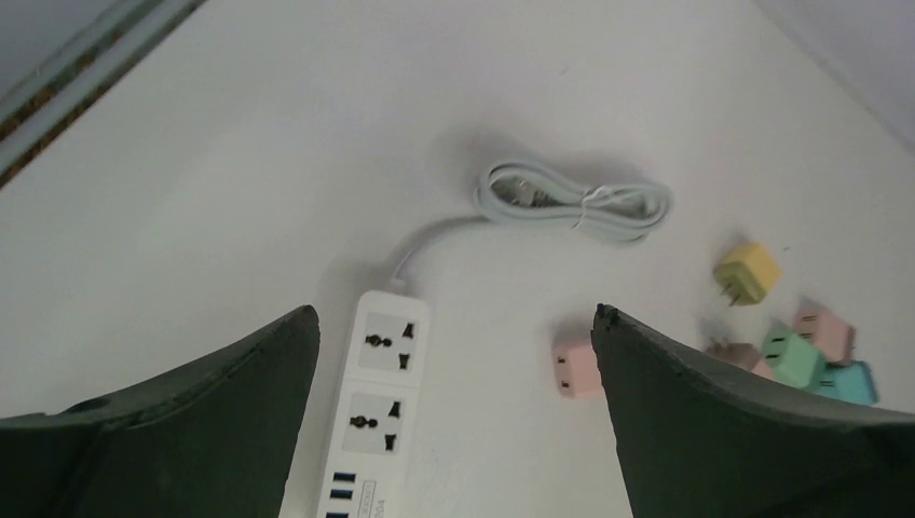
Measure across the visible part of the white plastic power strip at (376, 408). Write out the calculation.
True span ≈ 4.8 cm
Edges: (338, 402), (415, 415)
Span in pixels = √((415 − 338)² + (415 − 402)²) = 78 px
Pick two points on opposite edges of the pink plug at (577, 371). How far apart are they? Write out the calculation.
True span ≈ 4.1 cm
Edges: (572, 342), (582, 398)
Span in pixels = √((582 − 572)² + (398 − 342)²) = 57 px
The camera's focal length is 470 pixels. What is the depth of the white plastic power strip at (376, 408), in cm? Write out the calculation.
Depth = focal length × true span ÷ span in pixels = 470 × 4.8 ÷ 78 = 28.9 cm
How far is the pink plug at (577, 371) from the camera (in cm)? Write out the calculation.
Depth = focal length × true span ÷ span in pixels = 470 × 4.1 ÷ 57 = 33.8 cm
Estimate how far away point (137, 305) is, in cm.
27.8
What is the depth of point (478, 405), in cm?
33.5
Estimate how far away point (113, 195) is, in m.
0.283
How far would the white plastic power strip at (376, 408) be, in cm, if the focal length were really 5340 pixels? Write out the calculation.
Depth = focal length × true span ÷ span in pixels = 5340 × 4.8 ÷ 78 = 328.6 cm
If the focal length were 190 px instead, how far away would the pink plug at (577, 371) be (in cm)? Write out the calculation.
Depth = focal length × true span ÷ span in pixels = 190 × 4.1 ÷ 57 = 13.7 cm
